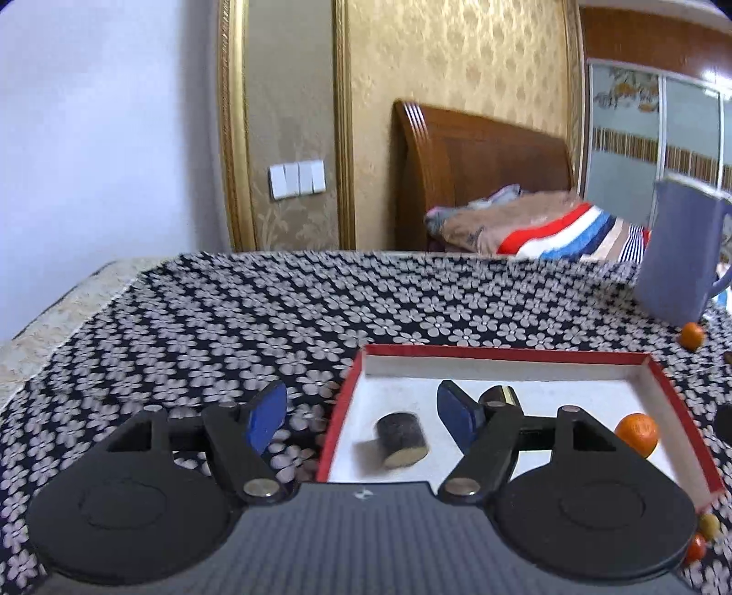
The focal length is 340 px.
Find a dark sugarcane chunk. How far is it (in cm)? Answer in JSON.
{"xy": [400, 436], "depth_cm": 22.3}
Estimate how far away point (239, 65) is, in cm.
67.4
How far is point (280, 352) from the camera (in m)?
0.36
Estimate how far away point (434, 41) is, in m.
1.09
